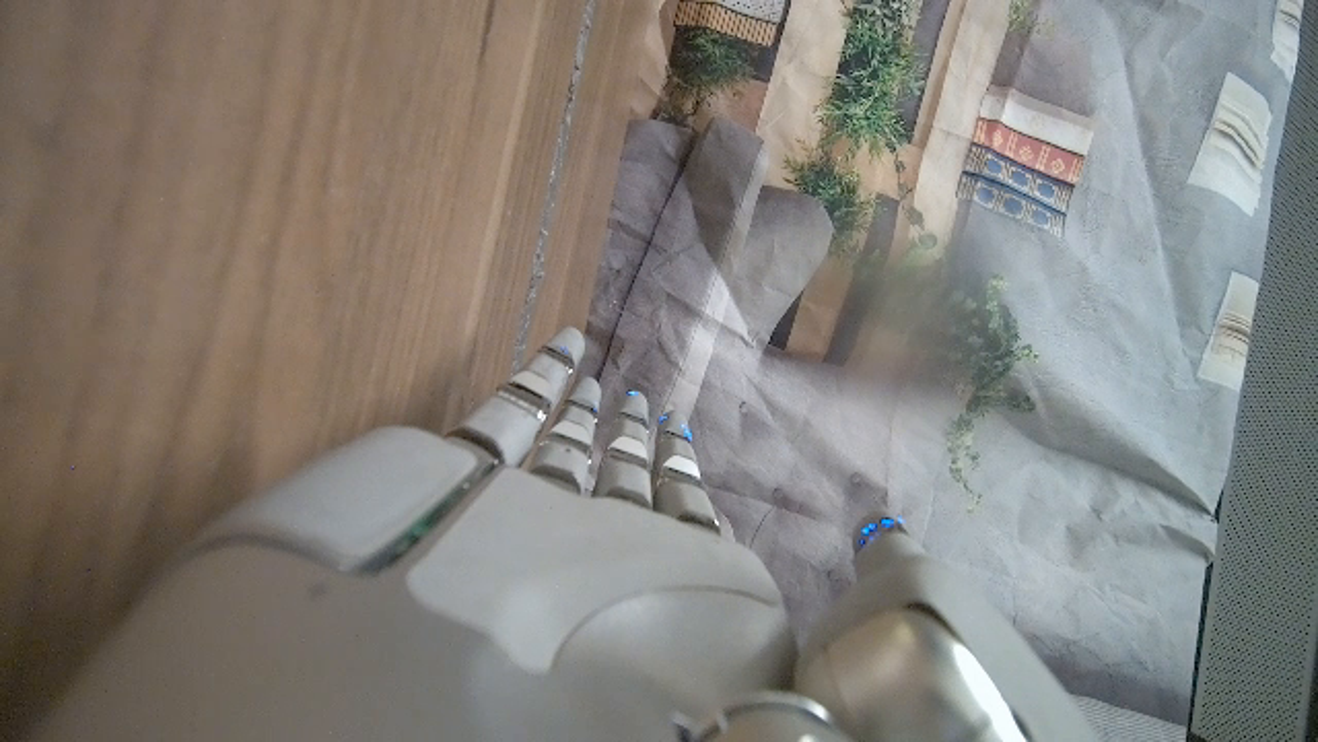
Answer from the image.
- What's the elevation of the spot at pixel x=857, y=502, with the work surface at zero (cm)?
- 35 cm.
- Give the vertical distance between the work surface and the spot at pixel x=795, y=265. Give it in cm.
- 22 cm.
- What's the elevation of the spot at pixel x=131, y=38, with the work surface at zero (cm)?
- 0 cm.
